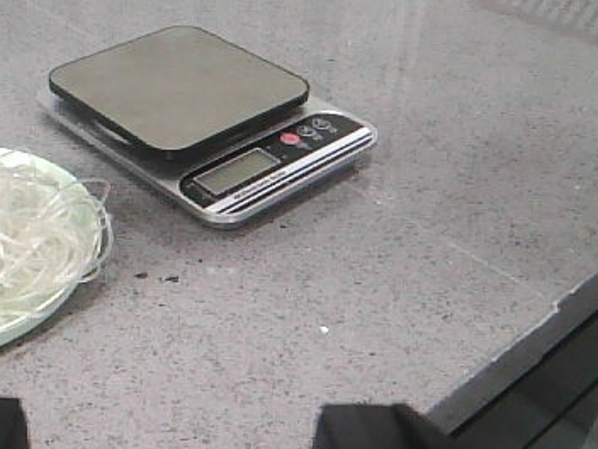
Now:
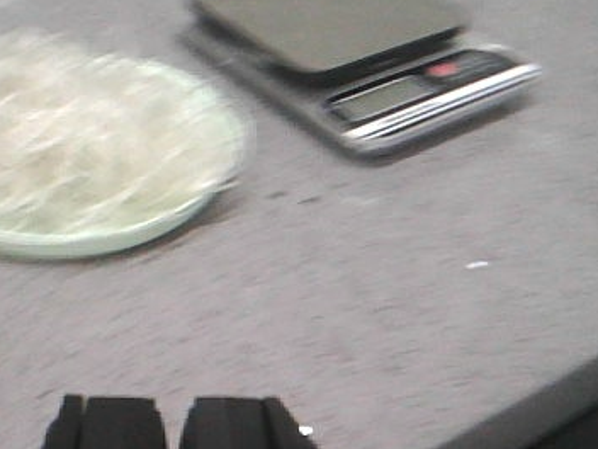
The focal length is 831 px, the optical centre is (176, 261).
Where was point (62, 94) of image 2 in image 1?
out of view
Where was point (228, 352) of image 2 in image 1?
[95, 445]
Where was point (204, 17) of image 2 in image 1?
[66, 99]
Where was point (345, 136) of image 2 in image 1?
[204, 212]
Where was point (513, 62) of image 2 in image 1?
[357, 123]
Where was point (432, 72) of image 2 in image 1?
[283, 139]
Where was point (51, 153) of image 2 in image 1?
out of view
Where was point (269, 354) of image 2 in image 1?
[133, 443]
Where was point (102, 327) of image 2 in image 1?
out of view
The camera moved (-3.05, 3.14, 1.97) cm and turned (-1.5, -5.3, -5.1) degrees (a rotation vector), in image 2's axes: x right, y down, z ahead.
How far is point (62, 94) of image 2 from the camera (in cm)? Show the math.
Match in image 1: out of view, so can't triangulate
Depth ≈ 37.9 cm
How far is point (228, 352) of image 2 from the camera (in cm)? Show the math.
Match in image 1: (95, 445)
Lens distortion: small
Corrected for the turn = (95, 445) rotated by (1.5, 5.3, 5.1) degrees = (157, 417)
Parallax in x = 157 − 228 = -71 px
Pixels from centre = 157 − 176 = -19 px
Depth = (focal length × move right − pixels from centre × move ahead) ÷ parallax = (831 × (-3.05) − (-19) × 1.97) ÷ (-71) = (-2534.55 − (-37.43)) ÷ (-71) = -2497.12 ÷ (-71) = 35.2 cm
